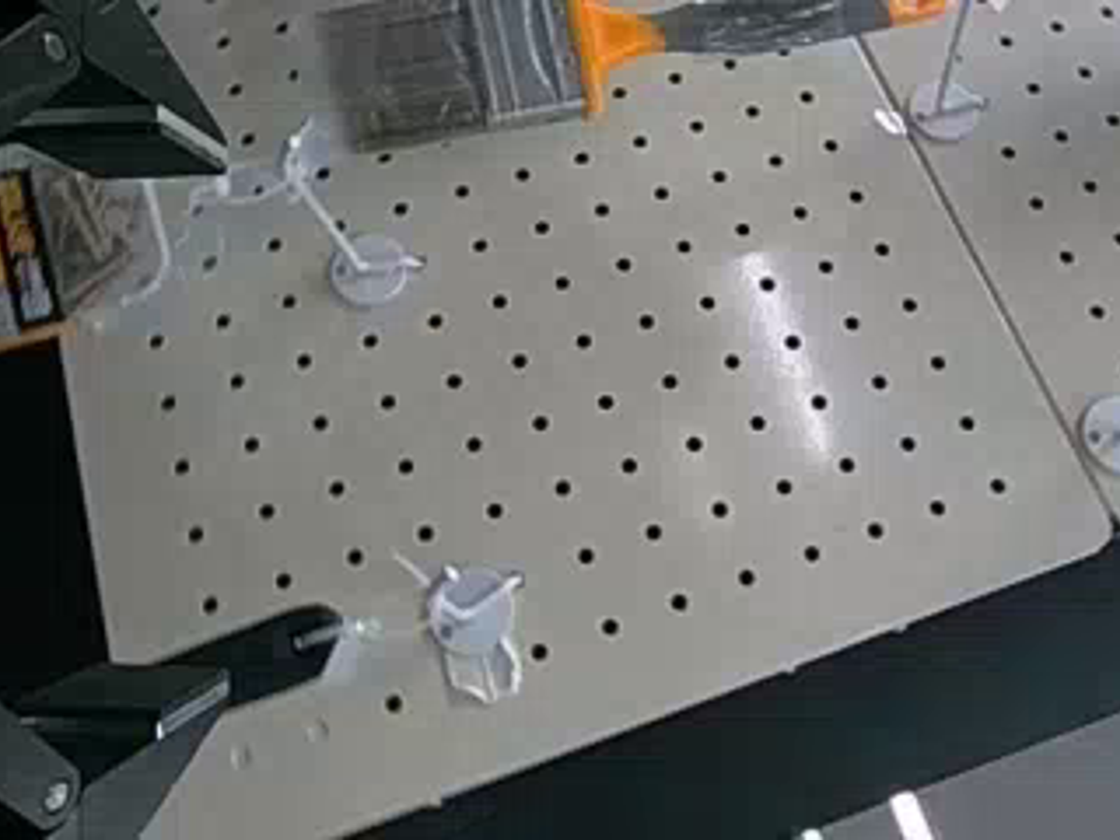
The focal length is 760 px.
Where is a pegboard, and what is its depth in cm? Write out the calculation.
Position in the image: (687, 407)
Endpoints: (104, 588), (968, 262)
Size in pixels = sqrt((968 - 104)^2 + (588 - 262)^2) = 923 px
Physical size: about 39.3 cm
Distance from the camera = focal length * physical size / size in pixels = 760 * 39.3 / 923 = 32.4 cm
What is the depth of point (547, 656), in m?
0.29
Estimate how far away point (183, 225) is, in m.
0.34
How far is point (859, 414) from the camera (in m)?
0.33
